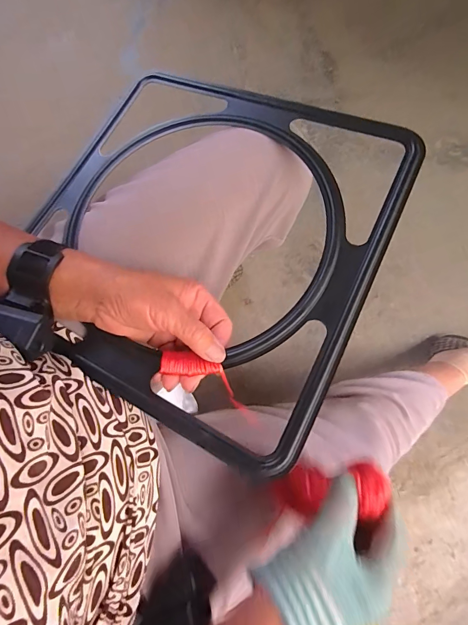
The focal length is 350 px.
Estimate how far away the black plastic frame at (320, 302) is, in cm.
33.3
